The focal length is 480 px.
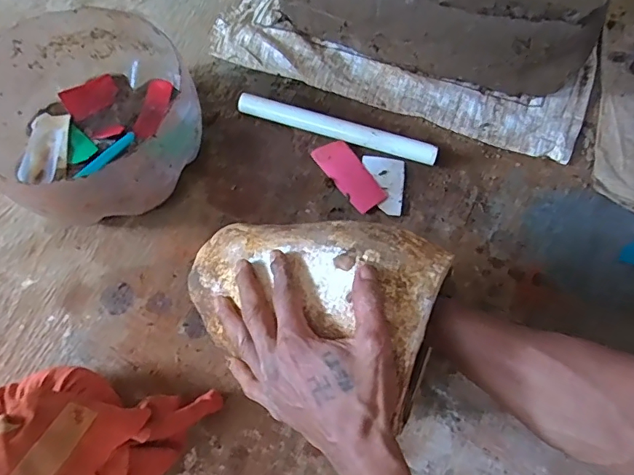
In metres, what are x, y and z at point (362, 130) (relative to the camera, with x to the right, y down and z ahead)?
(0.058, -0.136, 0.613)

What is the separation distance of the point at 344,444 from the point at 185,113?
37.8 centimetres

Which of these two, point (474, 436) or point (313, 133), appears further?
point (313, 133)

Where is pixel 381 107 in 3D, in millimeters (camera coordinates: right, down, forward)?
(88, -178, 654)

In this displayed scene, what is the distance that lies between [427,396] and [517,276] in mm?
176

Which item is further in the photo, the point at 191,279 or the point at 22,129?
the point at 22,129

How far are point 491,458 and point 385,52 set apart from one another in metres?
0.509

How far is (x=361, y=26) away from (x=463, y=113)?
6.93 inches

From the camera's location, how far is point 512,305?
55.0cm

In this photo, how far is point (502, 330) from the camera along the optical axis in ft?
1.273

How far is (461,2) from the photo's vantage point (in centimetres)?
52.5

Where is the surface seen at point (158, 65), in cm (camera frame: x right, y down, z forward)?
(-20.3, -22.1, 62.2)

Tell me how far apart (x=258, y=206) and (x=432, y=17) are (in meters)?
0.306

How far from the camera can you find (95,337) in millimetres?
533

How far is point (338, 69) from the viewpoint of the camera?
2.215ft

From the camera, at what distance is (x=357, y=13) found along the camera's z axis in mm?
608

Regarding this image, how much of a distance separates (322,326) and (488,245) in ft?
0.951

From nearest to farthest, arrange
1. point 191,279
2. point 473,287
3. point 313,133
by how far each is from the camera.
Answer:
point 191,279 < point 473,287 < point 313,133

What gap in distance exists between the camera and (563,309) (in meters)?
0.549

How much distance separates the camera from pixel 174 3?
741 millimetres

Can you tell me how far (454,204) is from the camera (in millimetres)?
593

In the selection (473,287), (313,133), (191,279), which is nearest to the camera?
(191,279)
